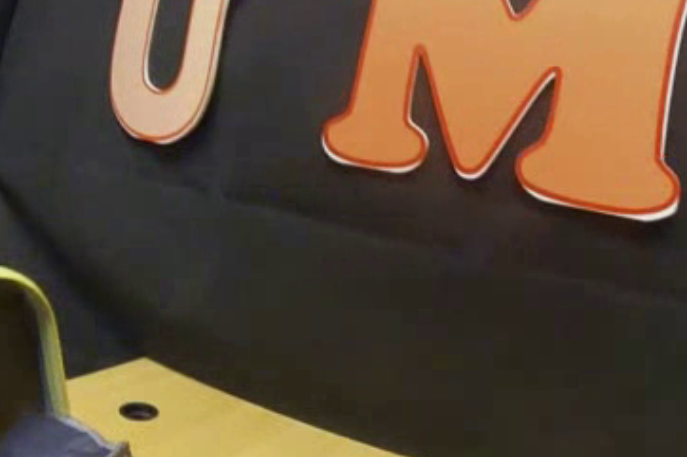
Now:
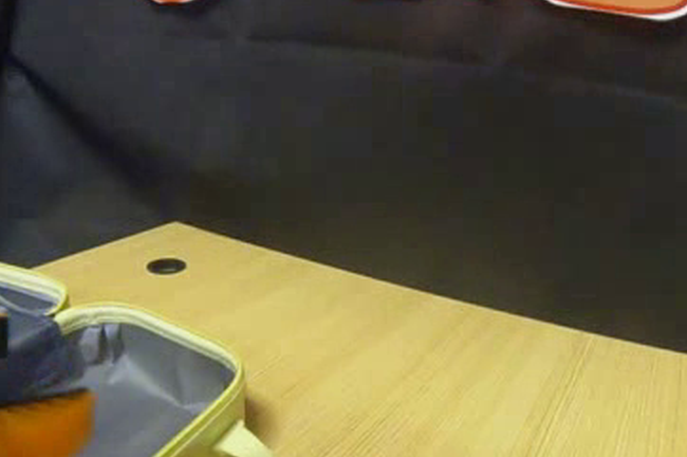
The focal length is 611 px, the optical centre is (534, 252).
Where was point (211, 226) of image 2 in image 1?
[184, 368]
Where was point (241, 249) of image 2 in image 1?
[216, 397]
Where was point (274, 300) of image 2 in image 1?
out of view
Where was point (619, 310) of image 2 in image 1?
out of view
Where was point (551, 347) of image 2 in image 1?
out of view
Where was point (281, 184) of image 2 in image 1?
[258, 341]
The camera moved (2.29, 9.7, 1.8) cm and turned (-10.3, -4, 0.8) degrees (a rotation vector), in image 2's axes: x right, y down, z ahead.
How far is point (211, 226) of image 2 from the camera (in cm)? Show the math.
In image 1: (184, 368)
Lens distortion: too large to triangulate
Depth ~ 78.5 cm
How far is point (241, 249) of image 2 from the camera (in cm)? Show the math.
In image 1: (216, 397)
Lens distortion: too large to triangulate
Depth ~ 77.9 cm
